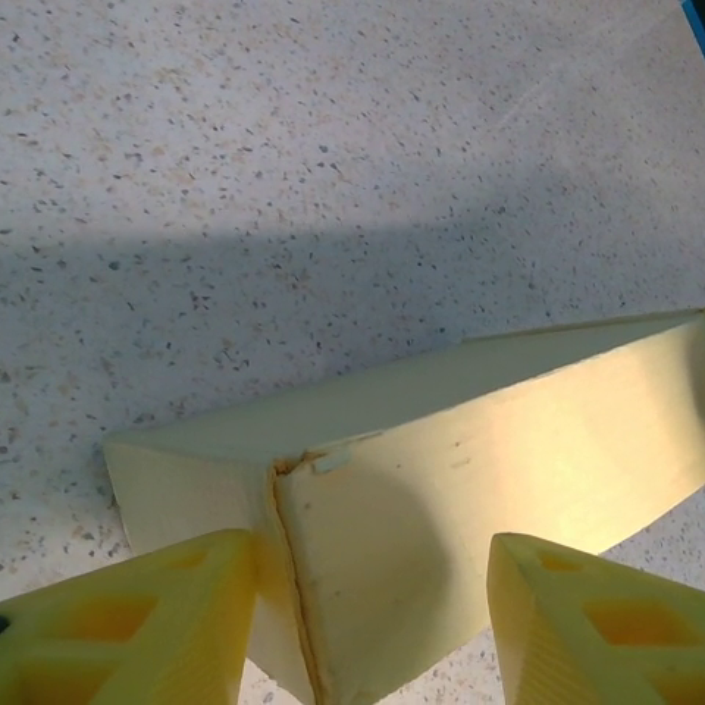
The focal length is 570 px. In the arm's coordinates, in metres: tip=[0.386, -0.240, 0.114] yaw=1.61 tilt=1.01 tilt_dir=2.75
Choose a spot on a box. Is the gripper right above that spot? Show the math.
Box: at (482, 470)
Where the gripper would land: (371, 561)
Gap right in the image ≈ 0.022 m
Gap up in the image ≈ 0.016 m
Image right, in the arm's axes = (cos(yaw), sin(yaw)) = (cos(1.61), sin(1.61)) = (-0.039, 0.999)
Image up, in the arm's axes = (-sin(yaw), cos(yaw)) = (-0.999, -0.039)
Move = gap right × image right + gap up × image up = 0.022 × (-0.039, 0.999) + 0.016 × (-0.999, -0.039) = (-0.017, 0.021) m
Target = tip + move = (0.386, -0.240) + (-0.017, 0.021) = (0.369, -0.219) m
Distance to move = √((-0.017)² + 0.021²) = 0.027 m
Lined up (within 0.02 m)? 0.027 ≥ 0.02, so no
